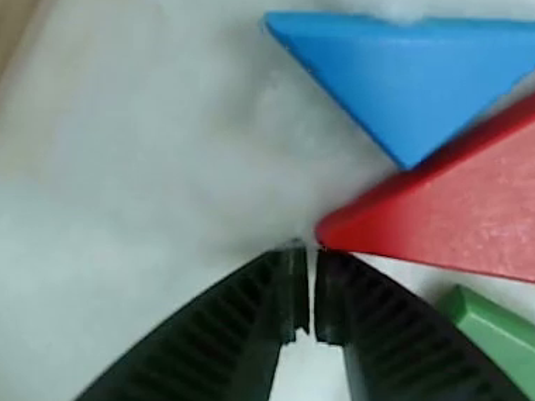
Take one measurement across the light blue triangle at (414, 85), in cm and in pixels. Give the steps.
Physical span ≈ 2.4 cm
Opposite edges: (412, 168), (417, 22)
Apparent span = √((417 − 412)² + (168 − 22)²) = 146 px
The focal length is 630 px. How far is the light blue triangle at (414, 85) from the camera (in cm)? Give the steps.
Distance from the camera = focal length × physical span / apparent span = 630 × 2.4 / 146 = 10.4 cm
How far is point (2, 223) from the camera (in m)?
0.119
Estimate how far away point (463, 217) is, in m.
0.111
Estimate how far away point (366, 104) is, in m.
0.101
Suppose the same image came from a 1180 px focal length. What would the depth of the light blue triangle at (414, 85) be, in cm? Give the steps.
Distance from the camera = focal length × physical span / apparent span = 1180 × 2.4 / 146 = 19.4 cm
